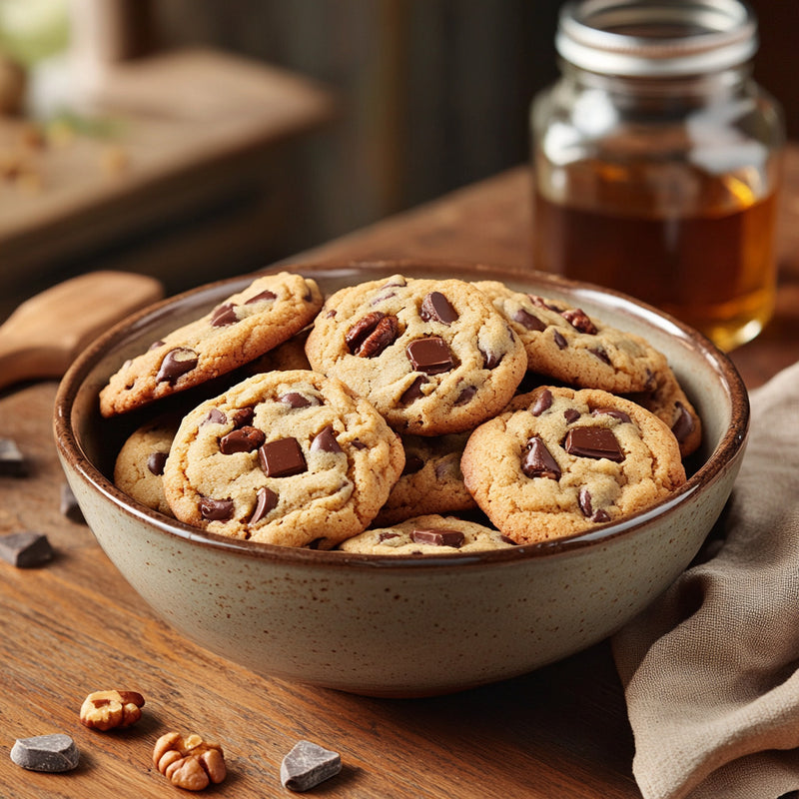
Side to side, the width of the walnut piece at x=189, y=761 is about 2.3cm.
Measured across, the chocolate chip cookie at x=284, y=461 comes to 7.5cm.
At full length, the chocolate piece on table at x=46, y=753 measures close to 2.1cm.
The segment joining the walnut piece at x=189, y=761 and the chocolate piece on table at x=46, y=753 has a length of 4.5cm.
